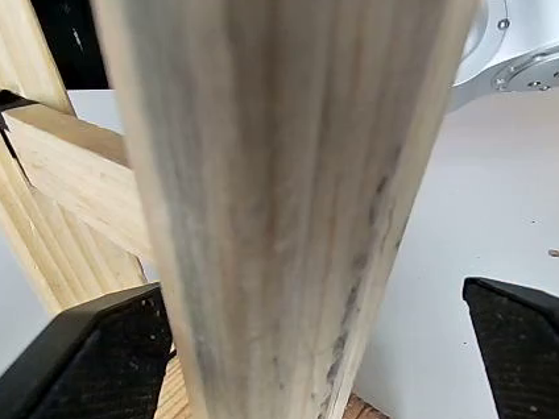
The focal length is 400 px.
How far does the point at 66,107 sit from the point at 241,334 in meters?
0.127

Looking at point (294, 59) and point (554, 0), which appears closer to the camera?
point (294, 59)

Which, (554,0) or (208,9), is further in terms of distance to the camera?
(554,0)

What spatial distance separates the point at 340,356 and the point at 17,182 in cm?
13.0

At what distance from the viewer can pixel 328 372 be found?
8.3 cm

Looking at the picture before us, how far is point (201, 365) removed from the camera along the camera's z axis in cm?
7.4

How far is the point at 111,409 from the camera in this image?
0.066 m

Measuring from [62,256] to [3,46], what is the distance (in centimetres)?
7.3

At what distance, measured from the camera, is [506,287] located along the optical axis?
8.2 cm

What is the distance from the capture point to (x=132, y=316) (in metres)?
0.077

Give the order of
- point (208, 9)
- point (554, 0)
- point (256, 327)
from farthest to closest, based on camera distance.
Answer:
point (554, 0) > point (256, 327) > point (208, 9)

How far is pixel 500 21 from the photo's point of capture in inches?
8.18

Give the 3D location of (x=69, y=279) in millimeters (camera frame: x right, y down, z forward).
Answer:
(-84, 29, 166)

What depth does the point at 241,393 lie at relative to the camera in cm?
7.5

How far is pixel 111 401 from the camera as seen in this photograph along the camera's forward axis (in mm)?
66

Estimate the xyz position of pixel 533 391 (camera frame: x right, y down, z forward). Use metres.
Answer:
(0.045, 0.032, 0.065)

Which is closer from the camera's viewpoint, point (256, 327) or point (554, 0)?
point (256, 327)

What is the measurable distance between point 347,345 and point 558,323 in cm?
4.0

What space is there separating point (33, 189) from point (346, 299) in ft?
0.422

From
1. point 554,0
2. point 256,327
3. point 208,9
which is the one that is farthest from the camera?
point 554,0

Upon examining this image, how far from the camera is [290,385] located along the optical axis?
0.076 m

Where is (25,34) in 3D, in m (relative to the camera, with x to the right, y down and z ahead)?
(-0.079, -0.054, 0.141)
